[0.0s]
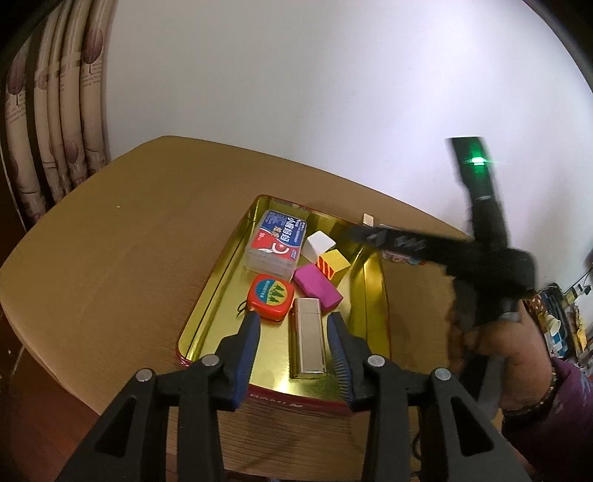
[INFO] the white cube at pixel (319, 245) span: 4 cm.
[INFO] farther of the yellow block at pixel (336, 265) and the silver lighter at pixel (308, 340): The yellow block.
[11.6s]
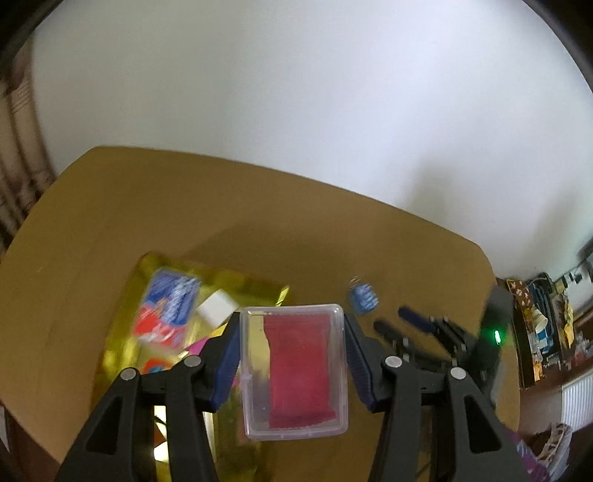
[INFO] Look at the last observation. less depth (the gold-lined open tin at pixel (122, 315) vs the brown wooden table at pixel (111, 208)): The gold-lined open tin.
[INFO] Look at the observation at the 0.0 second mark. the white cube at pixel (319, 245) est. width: 3 cm.
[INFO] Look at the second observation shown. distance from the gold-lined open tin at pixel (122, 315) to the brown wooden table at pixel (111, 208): 21 cm.
